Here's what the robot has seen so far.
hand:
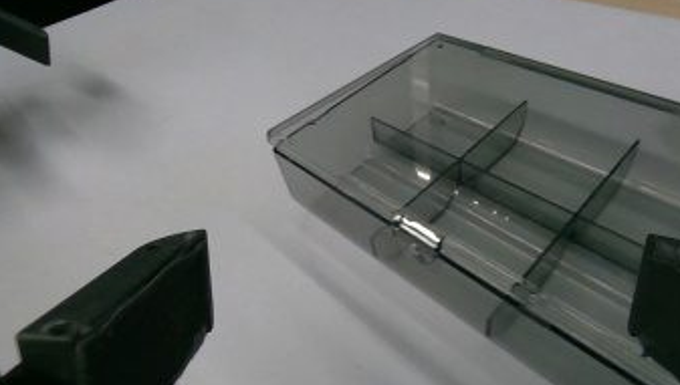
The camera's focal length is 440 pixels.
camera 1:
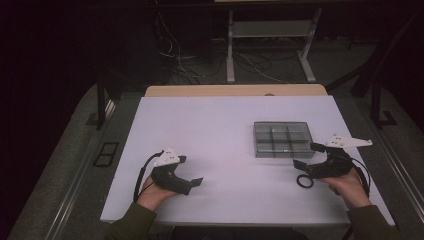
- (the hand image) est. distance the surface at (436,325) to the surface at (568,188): 102 mm
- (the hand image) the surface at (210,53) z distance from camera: 397 mm
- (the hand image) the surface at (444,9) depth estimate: 372 mm
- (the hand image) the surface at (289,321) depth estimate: 192 mm
